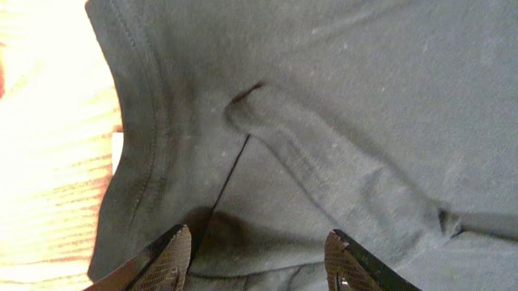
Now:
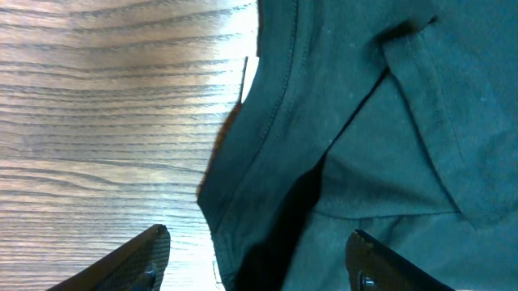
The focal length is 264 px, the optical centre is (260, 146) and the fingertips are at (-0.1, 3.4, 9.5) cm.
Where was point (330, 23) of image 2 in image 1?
[180, 96]
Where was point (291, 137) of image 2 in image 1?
[166, 202]
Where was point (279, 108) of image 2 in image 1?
[151, 176]
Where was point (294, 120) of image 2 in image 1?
[167, 185]
